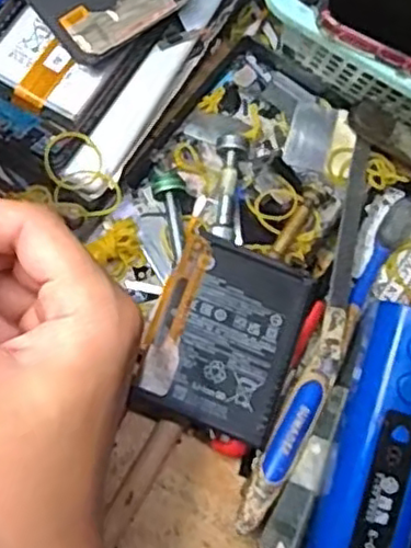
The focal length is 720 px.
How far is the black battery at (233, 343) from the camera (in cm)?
32.6
